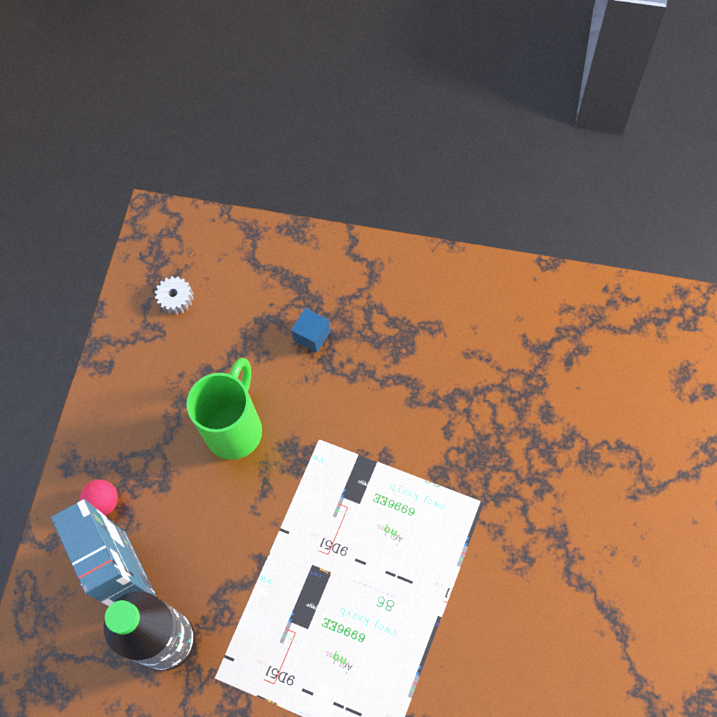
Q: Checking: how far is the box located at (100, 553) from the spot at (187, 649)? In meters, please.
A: 0.18 m.
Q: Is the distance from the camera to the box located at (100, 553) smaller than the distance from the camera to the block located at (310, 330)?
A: Yes.
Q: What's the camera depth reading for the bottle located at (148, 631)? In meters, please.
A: 1.02 m.
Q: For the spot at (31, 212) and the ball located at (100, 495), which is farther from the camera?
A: The spot at (31, 212).
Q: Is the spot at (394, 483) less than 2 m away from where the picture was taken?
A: Yes.
